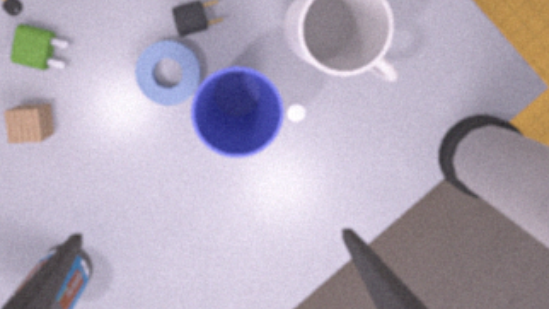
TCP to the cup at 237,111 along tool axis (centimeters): 34.2
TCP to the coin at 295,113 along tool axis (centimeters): 34.1
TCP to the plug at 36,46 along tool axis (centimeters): 33.5
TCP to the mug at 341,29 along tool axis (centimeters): 33.7
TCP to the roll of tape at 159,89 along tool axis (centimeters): 33.1
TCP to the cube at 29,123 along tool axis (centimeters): 32.2
